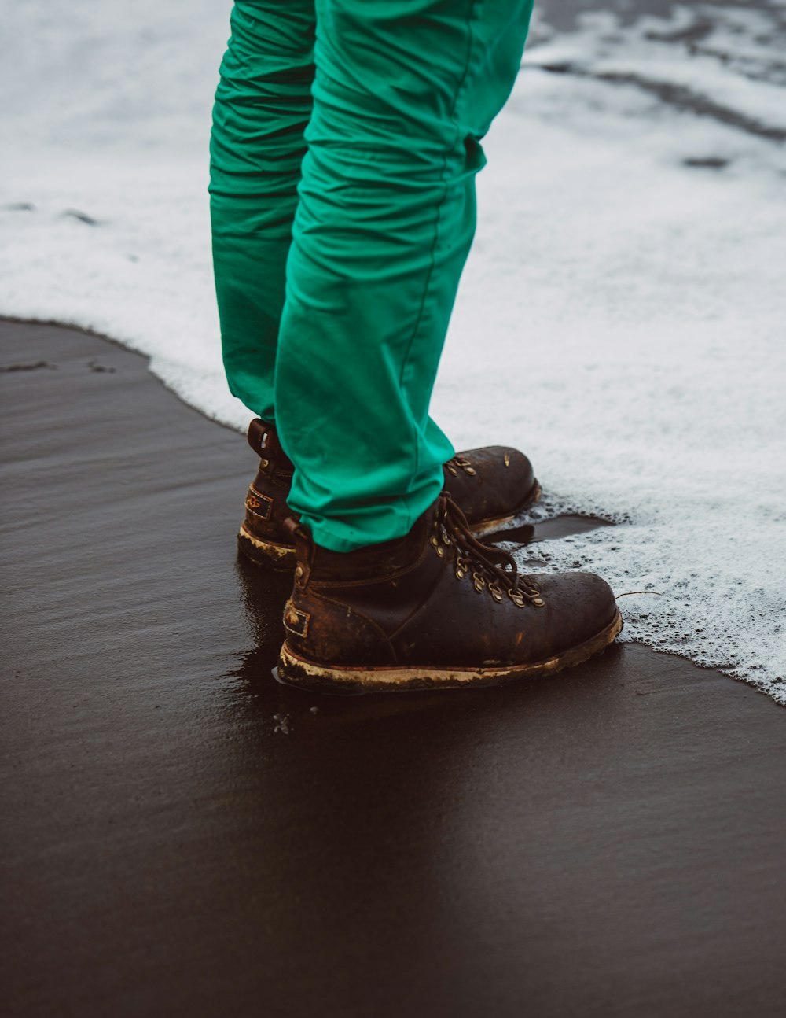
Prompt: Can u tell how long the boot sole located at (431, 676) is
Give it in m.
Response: That's around 0.29 metres.

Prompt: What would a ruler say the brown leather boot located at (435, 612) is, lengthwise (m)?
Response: 0.28 metres end to end.

